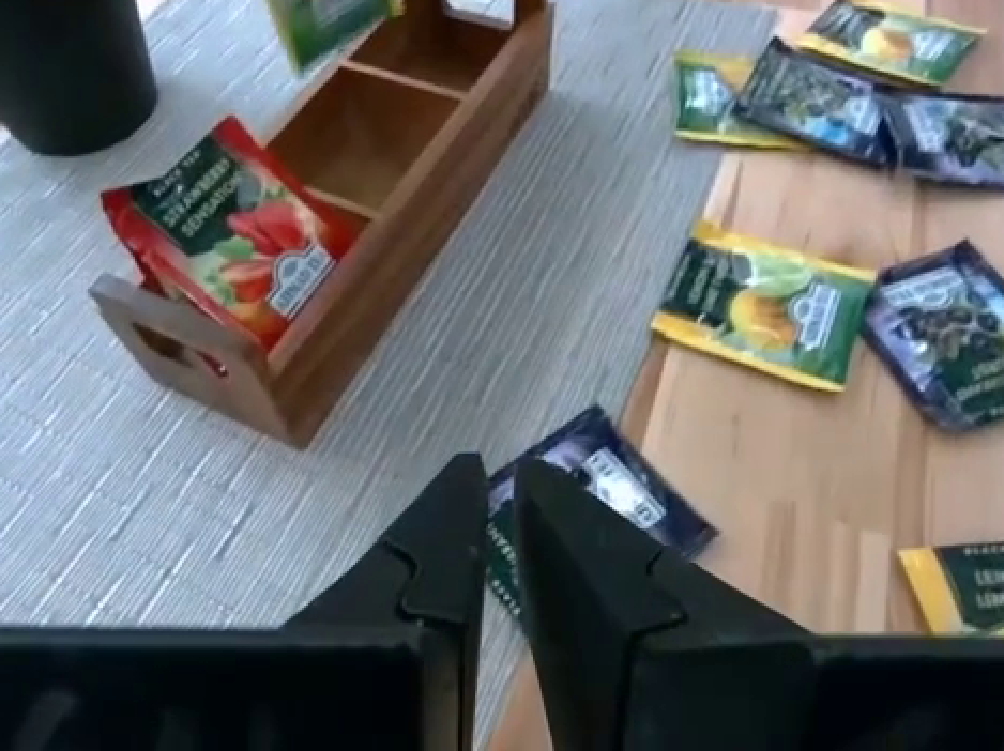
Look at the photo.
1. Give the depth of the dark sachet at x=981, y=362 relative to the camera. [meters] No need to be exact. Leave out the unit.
0.27
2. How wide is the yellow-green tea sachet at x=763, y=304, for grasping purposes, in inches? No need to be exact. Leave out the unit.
3
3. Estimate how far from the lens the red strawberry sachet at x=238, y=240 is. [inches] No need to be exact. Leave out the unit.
10
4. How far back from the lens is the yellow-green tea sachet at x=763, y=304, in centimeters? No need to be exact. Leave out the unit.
29
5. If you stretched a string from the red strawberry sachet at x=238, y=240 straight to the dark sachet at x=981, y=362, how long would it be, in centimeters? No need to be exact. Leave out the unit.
29
